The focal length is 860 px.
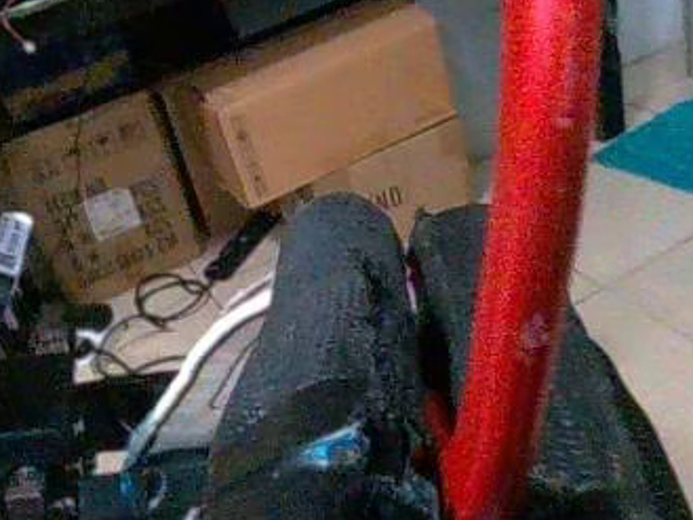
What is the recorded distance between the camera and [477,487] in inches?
2.30

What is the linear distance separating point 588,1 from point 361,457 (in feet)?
0.118

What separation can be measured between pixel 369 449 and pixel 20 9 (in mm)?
1234

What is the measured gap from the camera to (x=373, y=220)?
0.102 meters

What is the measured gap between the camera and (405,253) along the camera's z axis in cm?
8.9

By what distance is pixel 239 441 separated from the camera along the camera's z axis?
0.213 ft

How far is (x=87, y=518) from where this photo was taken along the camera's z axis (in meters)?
0.260

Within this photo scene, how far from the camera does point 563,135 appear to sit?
57 millimetres

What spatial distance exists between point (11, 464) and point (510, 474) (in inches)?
9.14

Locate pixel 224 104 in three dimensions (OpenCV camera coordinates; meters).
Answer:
(-0.198, -0.254, 1.358)

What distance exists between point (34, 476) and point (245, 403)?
214 mm

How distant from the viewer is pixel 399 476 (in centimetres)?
6.3

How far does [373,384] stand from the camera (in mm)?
65

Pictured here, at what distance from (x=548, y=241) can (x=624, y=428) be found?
2.4cm

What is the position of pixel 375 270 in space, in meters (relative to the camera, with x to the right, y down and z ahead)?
(0.003, 0.001, 0.078)

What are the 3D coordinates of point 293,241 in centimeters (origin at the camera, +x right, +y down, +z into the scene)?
(-0.6, -0.2, 9.9)

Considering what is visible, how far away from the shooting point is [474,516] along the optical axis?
0.060 metres
